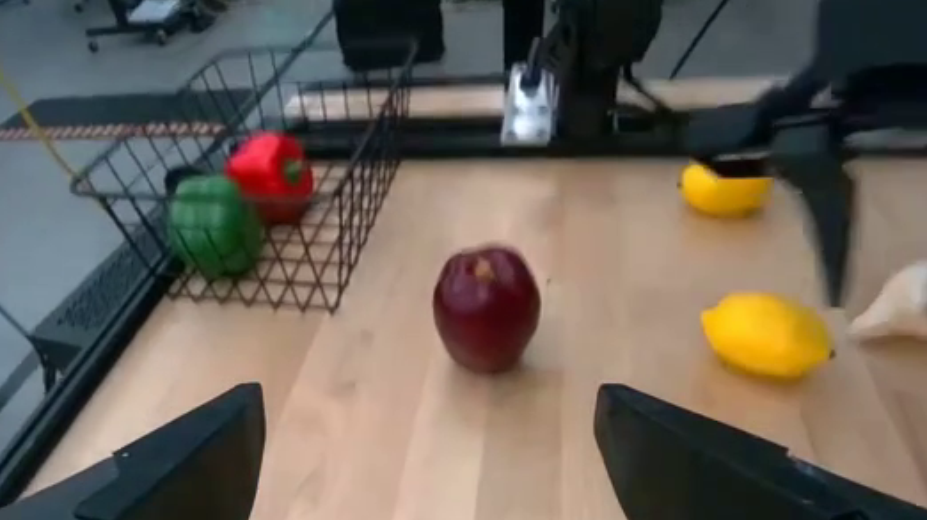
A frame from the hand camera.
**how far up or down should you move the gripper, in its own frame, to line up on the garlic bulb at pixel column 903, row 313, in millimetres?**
63 millimetres down

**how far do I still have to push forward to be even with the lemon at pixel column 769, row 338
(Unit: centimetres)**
22.5 centimetres

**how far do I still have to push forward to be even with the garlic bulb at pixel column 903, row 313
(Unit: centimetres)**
24.5 centimetres

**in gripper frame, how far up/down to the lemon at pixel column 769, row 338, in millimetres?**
72 millimetres down

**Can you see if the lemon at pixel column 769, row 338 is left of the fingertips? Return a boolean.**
false

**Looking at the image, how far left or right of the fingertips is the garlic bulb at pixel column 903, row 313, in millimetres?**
320 millimetres right

